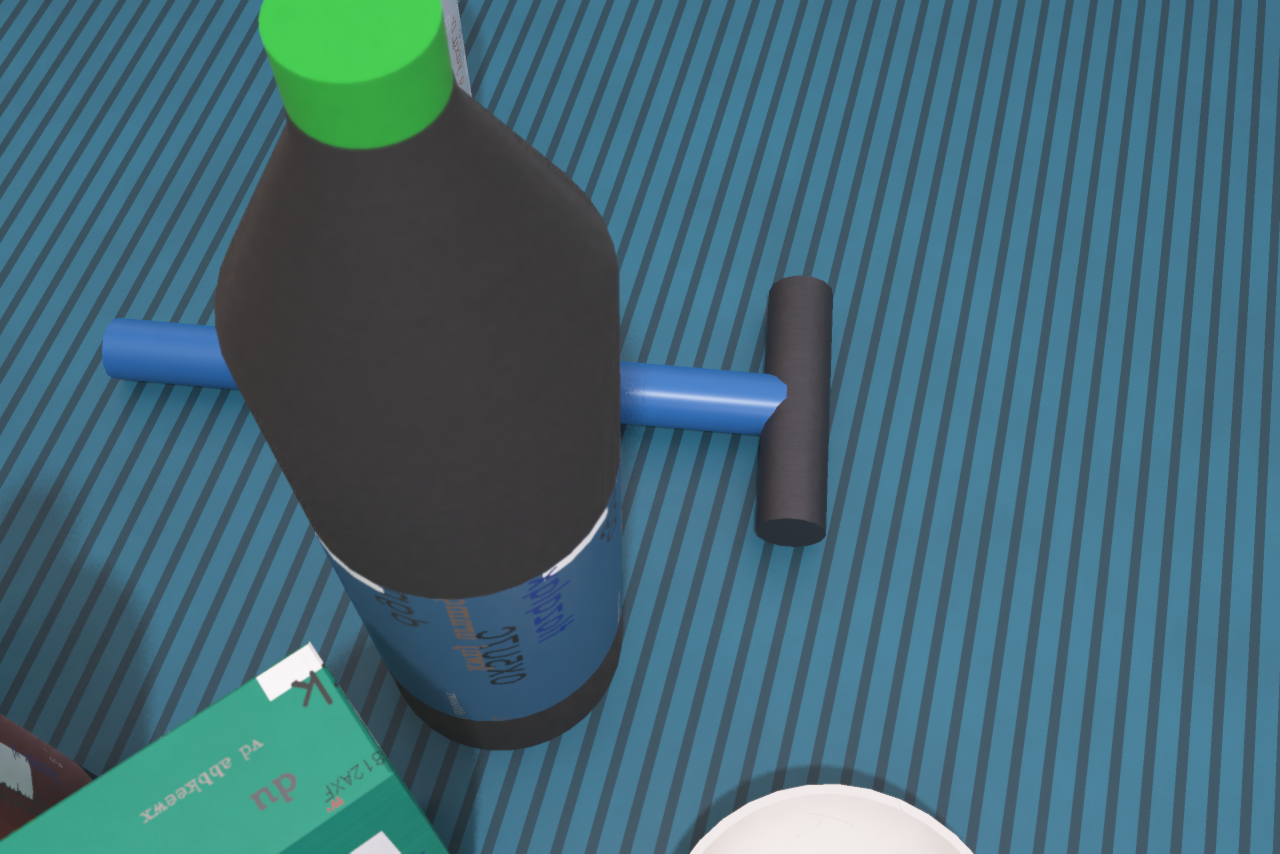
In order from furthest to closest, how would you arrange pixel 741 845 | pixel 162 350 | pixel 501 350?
pixel 162 350 → pixel 741 845 → pixel 501 350

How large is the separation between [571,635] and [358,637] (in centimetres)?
13.1

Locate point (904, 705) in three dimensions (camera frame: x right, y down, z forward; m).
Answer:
(0.097, 0.103, 0.476)

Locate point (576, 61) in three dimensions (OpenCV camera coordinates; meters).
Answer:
(-0.031, -0.176, 0.623)

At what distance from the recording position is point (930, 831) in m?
0.42

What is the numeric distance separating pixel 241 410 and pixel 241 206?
10.5 centimetres

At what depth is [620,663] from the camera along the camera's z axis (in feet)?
1.58

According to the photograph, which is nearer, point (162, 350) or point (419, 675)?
point (419, 675)

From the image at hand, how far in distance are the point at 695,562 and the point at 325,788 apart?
0.23 metres

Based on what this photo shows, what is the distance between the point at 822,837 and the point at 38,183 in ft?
1.45

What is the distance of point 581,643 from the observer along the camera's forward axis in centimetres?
40.2

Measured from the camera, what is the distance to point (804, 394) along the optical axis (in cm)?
50.7

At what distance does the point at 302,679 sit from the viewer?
0.989ft

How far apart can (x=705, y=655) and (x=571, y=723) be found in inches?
2.23

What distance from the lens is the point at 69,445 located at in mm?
523

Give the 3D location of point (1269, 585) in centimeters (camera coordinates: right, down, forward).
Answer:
(24.3, 6.1, 50.0)

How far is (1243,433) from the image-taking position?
0.53 m

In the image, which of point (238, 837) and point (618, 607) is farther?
point (618, 607)

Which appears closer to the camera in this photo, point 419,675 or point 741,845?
point 419,675

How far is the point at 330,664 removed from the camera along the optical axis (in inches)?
18.96

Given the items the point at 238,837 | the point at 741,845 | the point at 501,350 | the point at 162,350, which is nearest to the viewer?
the point at 501,350

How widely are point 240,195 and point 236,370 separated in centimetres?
34.2

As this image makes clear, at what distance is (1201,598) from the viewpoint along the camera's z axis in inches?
19.57
